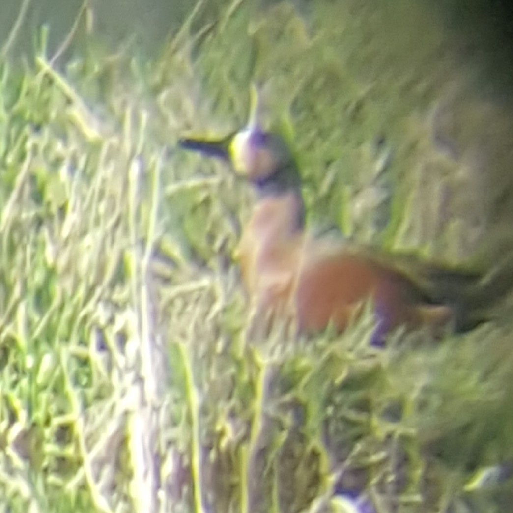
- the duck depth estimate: 44 in
